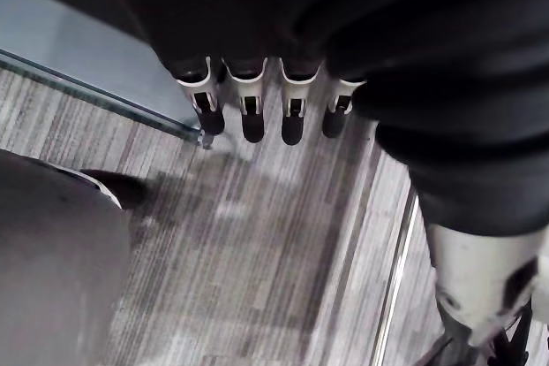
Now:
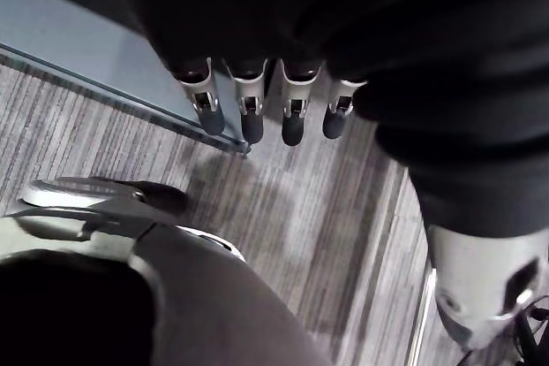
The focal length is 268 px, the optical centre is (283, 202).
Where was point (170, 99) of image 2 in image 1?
[115, 82]
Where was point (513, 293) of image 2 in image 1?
on the gripper
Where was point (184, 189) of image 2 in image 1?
[143, 179]
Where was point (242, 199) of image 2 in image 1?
[206, 191]
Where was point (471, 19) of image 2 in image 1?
on the gripper
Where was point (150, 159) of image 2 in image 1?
[104, 147]
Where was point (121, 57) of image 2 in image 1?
[60, 35]
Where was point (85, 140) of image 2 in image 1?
[32, 126]
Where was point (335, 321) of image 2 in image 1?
[304, 316]
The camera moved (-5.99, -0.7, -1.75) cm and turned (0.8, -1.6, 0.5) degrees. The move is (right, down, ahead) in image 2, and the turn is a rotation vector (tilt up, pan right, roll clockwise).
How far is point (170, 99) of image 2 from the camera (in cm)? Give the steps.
In image 1: (115, 82)
Lens distortion: small
With the camera's turn undone = (115, 82) rotated by (-0.8, 1.6, -0.5) degrees = (125, 90)
Disparity in x = 125 − 170 = -45 px
Pixels from centre = 125 − 283 = -158 px
Depth = (focal length × move right − pixels from centre × move ahead) / disparity = (268 × (-5.99) − (-158) × (-1.75)) / (-45) = (-1605.32 − 276.5) / (-45) = -1881.82 / (-45) = 41.8 cm
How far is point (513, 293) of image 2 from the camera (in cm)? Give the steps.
In image 1: it moves with the camera, so can't triangulate
Depth ≈ 10.3 cm
